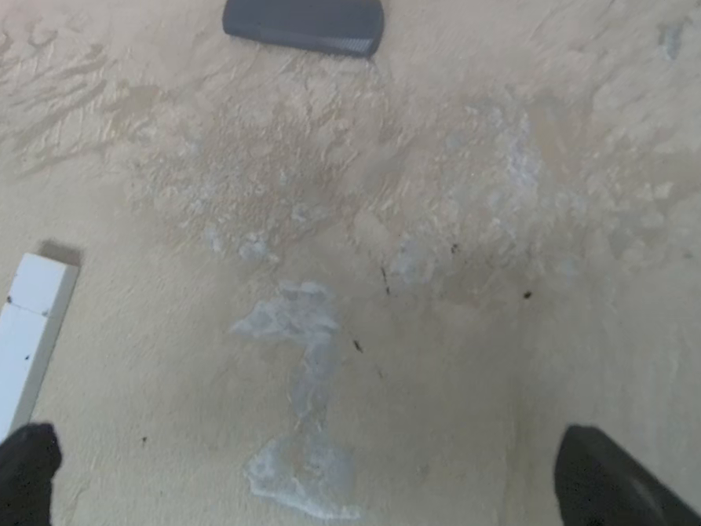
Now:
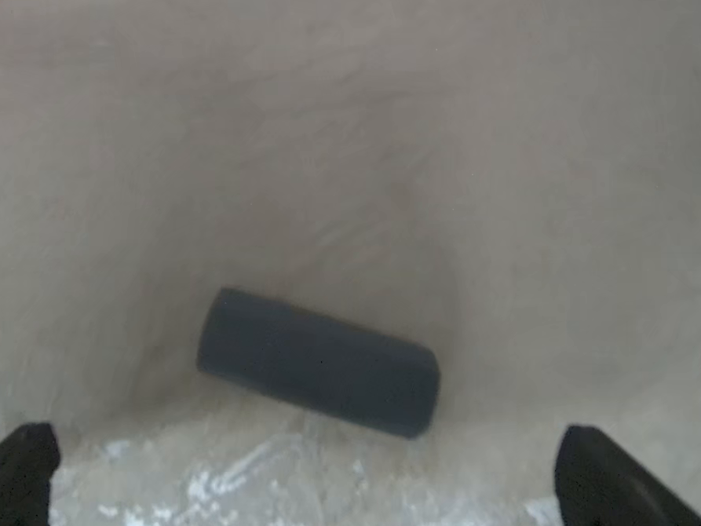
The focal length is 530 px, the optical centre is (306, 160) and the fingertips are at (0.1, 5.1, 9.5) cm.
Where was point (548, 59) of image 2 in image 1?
out of view
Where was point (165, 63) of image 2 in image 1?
out of view
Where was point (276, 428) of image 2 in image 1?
[278, 71]
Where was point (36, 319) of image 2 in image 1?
[136, 28]
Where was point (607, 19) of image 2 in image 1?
out of view
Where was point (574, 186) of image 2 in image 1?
out of view
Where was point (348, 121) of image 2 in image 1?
out of view
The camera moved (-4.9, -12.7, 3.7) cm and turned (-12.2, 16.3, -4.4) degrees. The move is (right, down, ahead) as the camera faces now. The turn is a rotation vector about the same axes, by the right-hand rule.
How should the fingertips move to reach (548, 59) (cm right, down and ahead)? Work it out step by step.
Match in image 1: out of view, so can't triangulate
Estimated depth ≈ 13.6 cm
Right of the camera ≈ 6.2 cm
Down from the camera ≈ -2.4 cm
From the fingertips = (right, down, depth) − fingertips = (6.2, -2.4, 13.6) − (0.1, 5.1, 9.5) = (6.1, -7.5, 4.1) cm
Between the fingers? no
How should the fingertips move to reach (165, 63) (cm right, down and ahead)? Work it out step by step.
Match in image 1: out of view, so can't triangulate
Estimated depth ≈ 13.0 cm
Right of the camera ≈ -3.5 cm
Down from the camera ≈ -2.2 cm
From the fingertips = (right, down, depth) − fingertips = (-3.5, -2.2, 13.0) − (0.1, 5.1, 9.5) = (-3.6, -7.3, 3.5) cm
Between the fingers? no
